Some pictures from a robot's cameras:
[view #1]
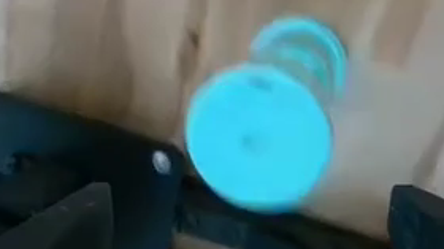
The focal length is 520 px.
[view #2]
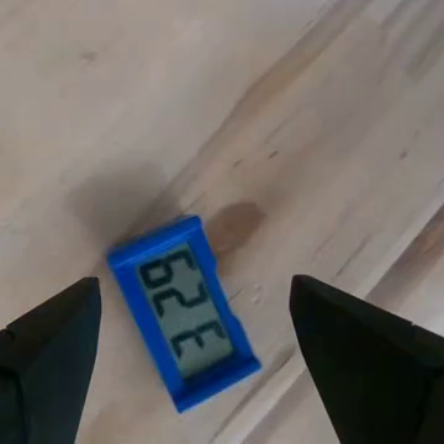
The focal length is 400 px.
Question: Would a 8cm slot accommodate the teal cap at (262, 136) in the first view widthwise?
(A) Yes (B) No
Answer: (A)

